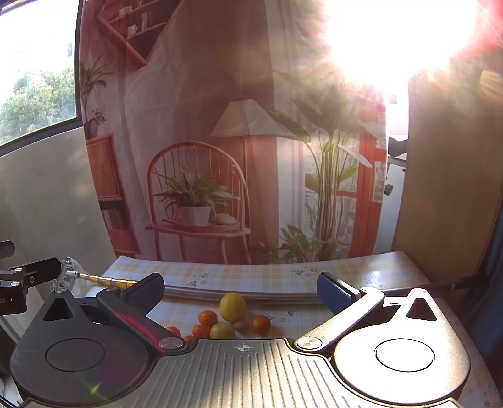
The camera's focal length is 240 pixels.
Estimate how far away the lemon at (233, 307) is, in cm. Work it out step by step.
Actual span ~ 5.4 cm
Endpoints: (219, 307), (246, 307)
Span in pixels = 246 - 219 = 27 px
Depth = focal length * actual span / span in pixels = 240 * 5.4 / 27 = 48.0 cm
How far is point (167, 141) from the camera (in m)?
0.809
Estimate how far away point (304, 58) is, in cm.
60.0
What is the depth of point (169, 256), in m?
1.040
